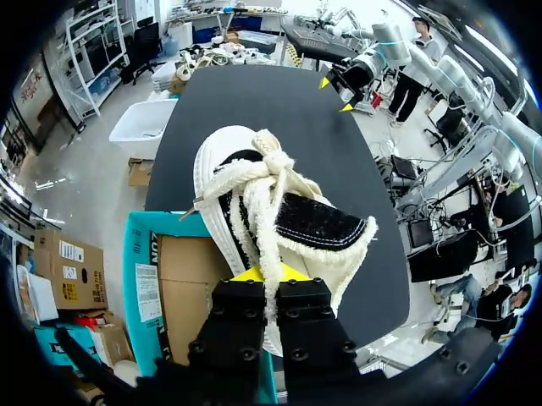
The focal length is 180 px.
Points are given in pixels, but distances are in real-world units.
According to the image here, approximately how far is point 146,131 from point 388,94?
3446mm

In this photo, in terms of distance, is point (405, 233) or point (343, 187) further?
point (405, 233)

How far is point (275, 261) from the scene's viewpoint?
0.097 m

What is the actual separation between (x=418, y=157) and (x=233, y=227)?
2721 millimetres

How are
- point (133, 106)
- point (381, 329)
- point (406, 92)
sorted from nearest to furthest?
point (381, 329) → point (133, 106) → point (406, 92)

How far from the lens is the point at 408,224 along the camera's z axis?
36.88 inches

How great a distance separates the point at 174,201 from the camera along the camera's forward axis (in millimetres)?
399

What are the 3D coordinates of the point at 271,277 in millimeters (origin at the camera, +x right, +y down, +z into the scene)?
(-1, 44, 92)

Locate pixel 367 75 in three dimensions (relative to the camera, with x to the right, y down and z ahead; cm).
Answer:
(27.9, -36.2, 37.6)

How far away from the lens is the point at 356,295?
1.158 ft

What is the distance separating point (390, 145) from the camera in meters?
1.774

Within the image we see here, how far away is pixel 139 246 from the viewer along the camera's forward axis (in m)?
0.249

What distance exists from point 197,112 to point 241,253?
0.579m

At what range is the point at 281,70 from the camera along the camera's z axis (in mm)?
723

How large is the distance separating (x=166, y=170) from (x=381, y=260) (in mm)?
635

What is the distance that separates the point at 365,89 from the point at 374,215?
1949mm

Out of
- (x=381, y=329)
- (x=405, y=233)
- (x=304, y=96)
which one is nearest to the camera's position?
(x=381, y=329)

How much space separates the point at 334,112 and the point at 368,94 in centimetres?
161.7

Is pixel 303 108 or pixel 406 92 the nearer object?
pixel 303 108

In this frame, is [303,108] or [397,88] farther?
[397,88]

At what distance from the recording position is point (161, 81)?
4.161ft

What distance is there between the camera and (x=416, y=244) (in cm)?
87.0

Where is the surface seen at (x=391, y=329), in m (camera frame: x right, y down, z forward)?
(0.330, 0.363, 0.312)
